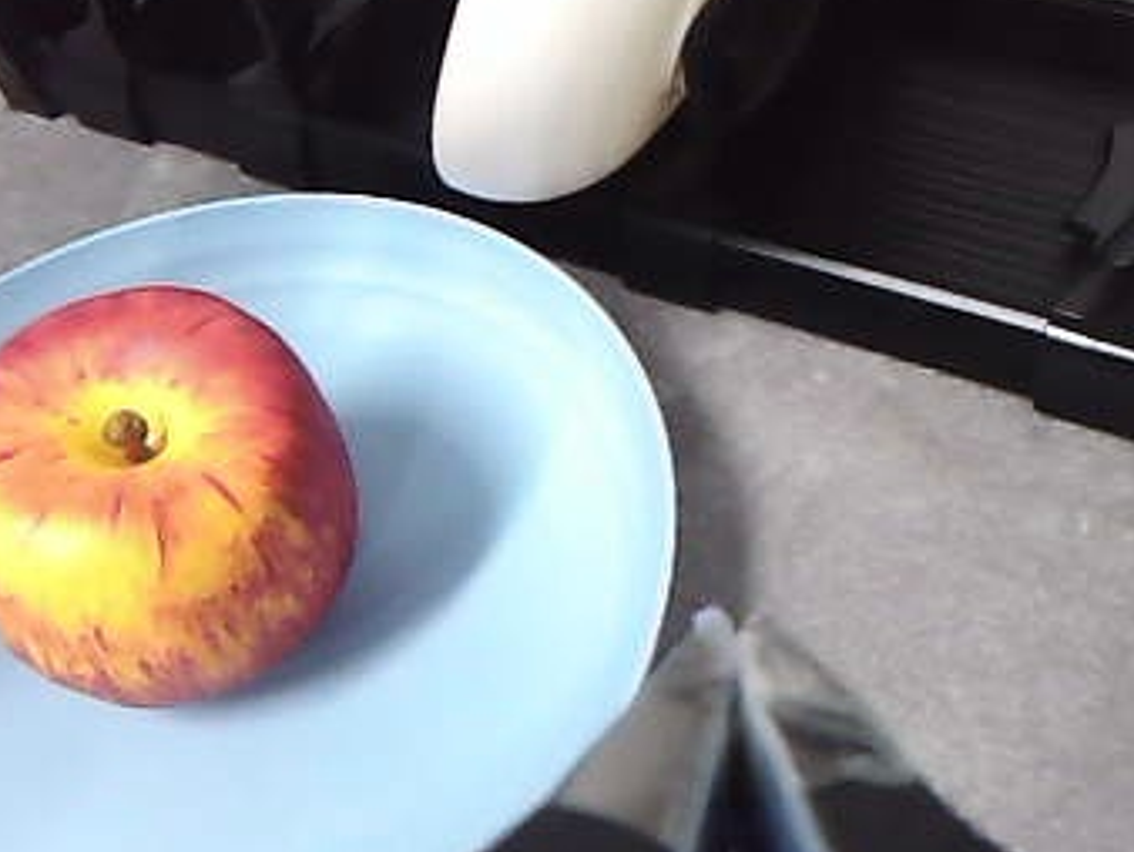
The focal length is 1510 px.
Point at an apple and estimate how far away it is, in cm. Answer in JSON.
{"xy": [145, 491], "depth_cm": 26.3}
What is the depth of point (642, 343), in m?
0.35
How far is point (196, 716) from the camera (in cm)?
29.5
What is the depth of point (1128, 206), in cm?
33.2
